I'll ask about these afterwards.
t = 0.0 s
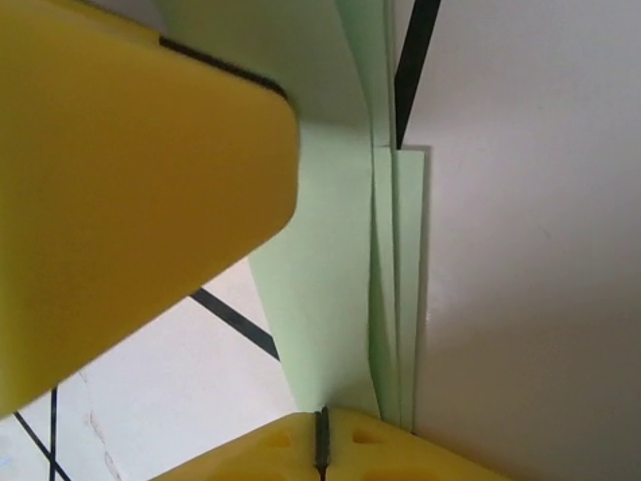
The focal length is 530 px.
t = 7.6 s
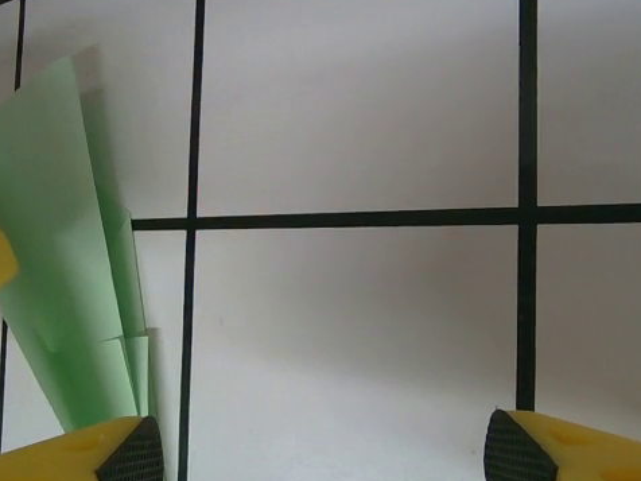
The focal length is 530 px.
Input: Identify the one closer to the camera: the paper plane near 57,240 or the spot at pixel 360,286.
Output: spot at pixel 360,286
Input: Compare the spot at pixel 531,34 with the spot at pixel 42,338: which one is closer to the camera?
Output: spot at pixel 531,34
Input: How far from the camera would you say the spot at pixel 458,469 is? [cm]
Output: 12.4
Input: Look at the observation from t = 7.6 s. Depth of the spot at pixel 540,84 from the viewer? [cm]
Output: 12.0
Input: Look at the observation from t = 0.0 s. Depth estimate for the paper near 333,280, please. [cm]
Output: 9.0
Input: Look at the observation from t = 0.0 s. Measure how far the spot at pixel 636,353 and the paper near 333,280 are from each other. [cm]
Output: 4.5
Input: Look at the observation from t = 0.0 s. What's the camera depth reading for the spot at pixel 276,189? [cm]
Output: 6.3
